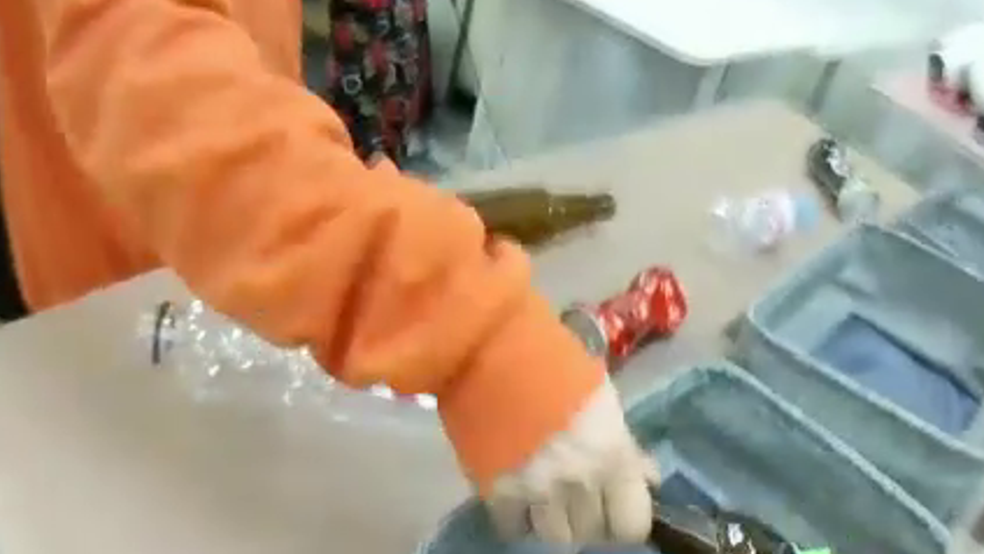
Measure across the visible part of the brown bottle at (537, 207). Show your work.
Real size ≈ 5.2 cm
Opposite edges: (537, 187), (537, 245)
Size in the image = 245 - 187 = 58 px
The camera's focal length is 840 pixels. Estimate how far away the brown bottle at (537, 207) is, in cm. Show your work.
Distance = focal length * real size / size in the image = 840 * 5.2 / 58 = 75.3 cm
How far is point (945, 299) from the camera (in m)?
0.757
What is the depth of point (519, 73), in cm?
233.6
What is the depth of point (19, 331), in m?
0.524
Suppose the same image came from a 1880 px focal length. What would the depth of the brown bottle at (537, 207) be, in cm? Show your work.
Distance = focal length * real size / size in the image = 1880 * 5.2 / 58 = 168.6 cm
